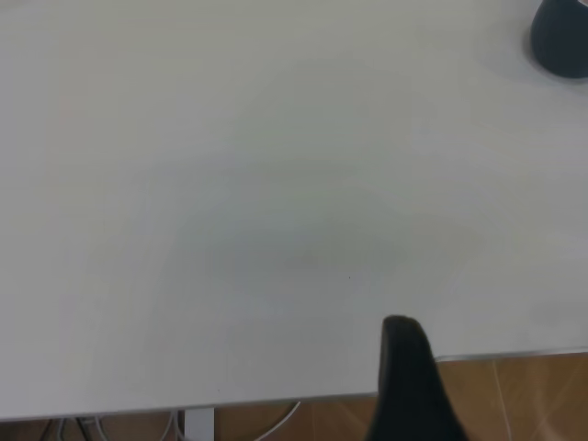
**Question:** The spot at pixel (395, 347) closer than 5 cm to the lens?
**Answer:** No.

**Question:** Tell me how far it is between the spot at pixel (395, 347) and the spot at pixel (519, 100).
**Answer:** That's roughly 52.7 cm.

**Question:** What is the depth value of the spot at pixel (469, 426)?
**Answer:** 138.7 cm or so.

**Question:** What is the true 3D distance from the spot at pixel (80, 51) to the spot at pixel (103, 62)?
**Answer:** Just about 3.0 cm.

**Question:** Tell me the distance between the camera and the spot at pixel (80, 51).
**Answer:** It's 59.9 cm away.

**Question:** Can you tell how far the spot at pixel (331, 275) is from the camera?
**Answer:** It's 48.8 cm away.

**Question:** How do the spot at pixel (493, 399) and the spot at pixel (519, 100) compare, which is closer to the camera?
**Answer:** The spot at pixel (519, 100), I think.

